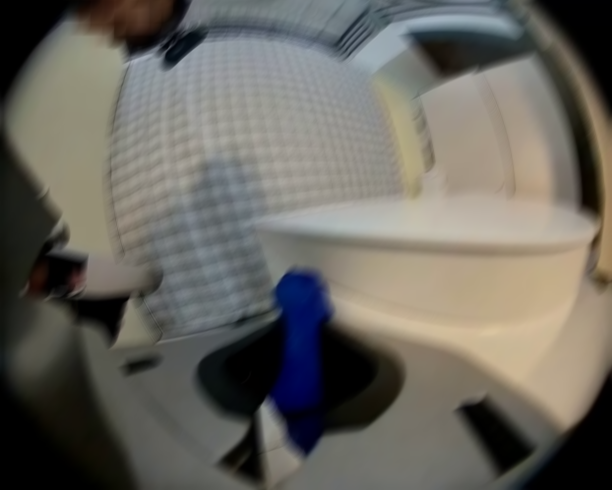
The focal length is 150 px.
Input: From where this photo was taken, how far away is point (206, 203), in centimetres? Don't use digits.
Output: Fifty-four centimetres
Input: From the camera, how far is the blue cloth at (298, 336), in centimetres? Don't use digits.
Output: Nine centimetres
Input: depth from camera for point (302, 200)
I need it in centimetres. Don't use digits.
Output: Seventy-one centimetres
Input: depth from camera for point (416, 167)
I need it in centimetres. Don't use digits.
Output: One hundred fourteen centimetres
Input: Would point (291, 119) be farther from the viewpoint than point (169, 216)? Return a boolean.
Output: True
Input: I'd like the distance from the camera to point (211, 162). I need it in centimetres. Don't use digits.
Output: Fifty-two centimetres
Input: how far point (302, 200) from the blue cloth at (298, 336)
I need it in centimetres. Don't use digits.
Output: Sixty-eight centimetres
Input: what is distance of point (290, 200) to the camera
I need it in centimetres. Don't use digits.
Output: Sixty-eight centimetres
